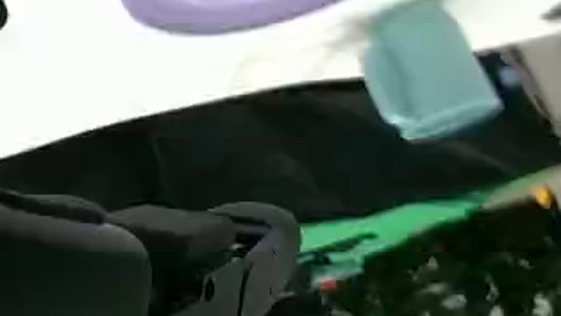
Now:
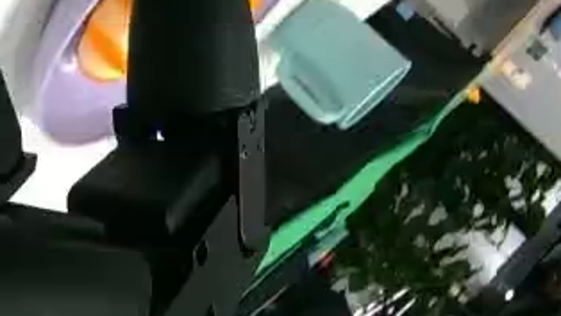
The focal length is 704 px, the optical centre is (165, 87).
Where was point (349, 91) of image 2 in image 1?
[427, 100]
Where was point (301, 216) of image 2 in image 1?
[324, 225]
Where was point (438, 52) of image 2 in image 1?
[526, 130]
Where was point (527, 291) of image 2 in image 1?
out of view
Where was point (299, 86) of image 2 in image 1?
[379, 82]
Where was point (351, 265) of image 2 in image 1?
[348, 310]
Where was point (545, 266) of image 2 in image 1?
out of view
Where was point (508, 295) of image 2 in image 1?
out of view
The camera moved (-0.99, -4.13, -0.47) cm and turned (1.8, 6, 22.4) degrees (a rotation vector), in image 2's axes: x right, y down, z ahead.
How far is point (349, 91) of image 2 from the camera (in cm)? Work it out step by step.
Same point in image 1: (427, 100)
Lens distortion: small
With the camera's turn undone = (427, 100) rotated by (-1.8, -6, -22.4) degrees = (337, 37)
Parallax in y = 37 - 91 = -54 px
Pixels from centre = 37 - 87 = -50 px
Depth = (focal length * move down - pixels from centre * move ahead) / parallax = (704 * (-4.13) - (-50) * (-0.47)) / (-54) = (-2907.52 - 23.5) / (-54) = -2931.02 / (-54) = 54.3 cm
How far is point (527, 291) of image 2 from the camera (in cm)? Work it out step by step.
Same point in image 1: out of view, so can't triangulate
Estimated depth ~ 453.9 cm
